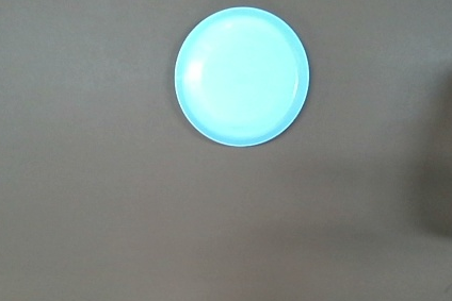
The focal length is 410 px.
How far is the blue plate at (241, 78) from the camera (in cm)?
54.6
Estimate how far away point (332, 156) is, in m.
0.61
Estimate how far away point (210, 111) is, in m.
0.59
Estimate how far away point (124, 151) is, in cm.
61.6
